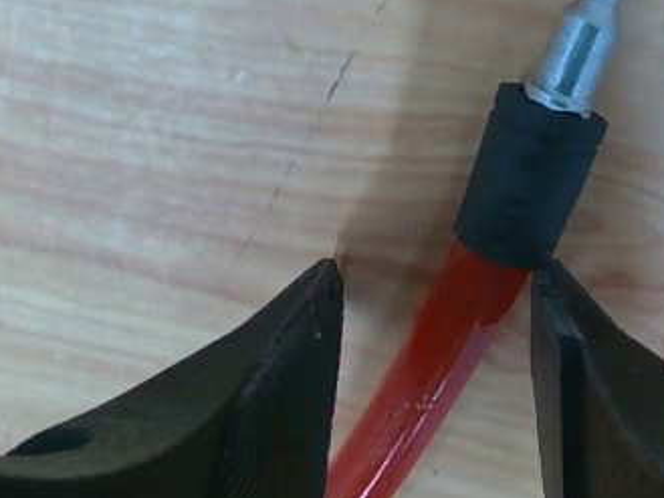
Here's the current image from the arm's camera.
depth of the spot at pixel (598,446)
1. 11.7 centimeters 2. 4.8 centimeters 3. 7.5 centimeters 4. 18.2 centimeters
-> 3
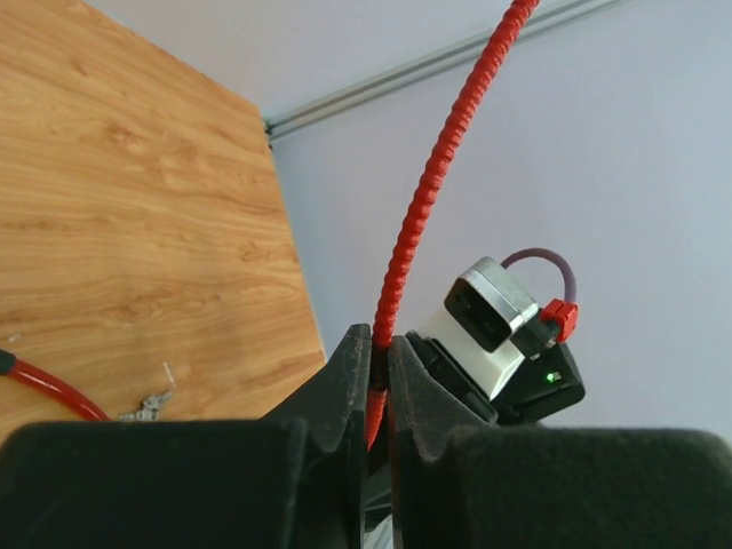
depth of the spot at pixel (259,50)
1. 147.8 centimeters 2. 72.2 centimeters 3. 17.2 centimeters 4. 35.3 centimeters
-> 2
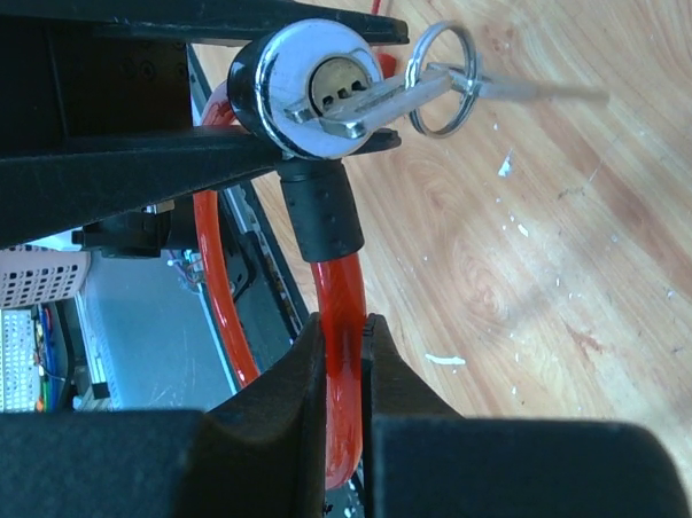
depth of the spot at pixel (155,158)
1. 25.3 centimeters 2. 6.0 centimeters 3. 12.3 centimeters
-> 3
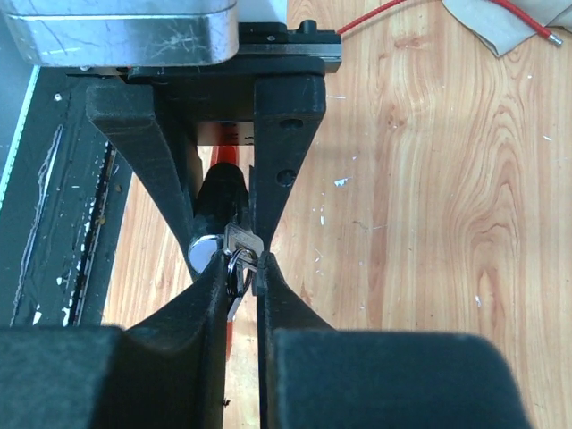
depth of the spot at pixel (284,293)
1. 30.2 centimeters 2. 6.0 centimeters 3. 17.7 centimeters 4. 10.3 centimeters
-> 4
